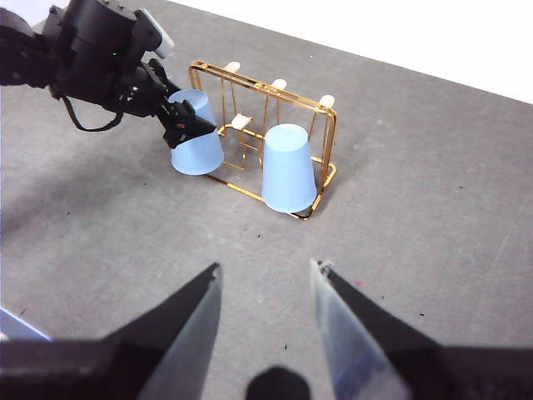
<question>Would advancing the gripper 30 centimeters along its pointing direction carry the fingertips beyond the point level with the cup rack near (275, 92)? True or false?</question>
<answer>false</answer>
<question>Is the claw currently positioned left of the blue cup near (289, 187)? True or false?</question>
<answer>true</answer>
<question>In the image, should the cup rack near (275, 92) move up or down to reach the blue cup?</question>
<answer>down</answer>
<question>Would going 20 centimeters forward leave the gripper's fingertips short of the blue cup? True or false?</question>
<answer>true</answer>
